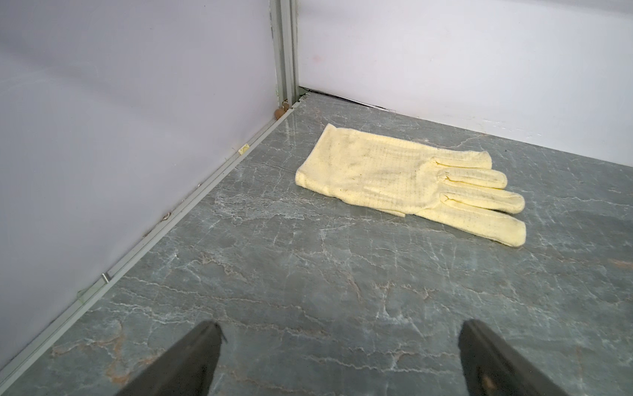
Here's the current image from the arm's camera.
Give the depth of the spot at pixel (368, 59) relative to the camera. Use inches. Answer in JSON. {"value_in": 16.3}
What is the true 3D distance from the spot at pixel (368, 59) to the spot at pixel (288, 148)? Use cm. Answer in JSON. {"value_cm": 21.3}
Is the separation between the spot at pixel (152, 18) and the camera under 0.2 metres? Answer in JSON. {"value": false}
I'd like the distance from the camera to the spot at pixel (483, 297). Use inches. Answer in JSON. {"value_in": 7.9}
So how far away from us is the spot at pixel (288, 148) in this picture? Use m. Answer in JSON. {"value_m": 0.344}
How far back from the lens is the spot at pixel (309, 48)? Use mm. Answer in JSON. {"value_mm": 444}
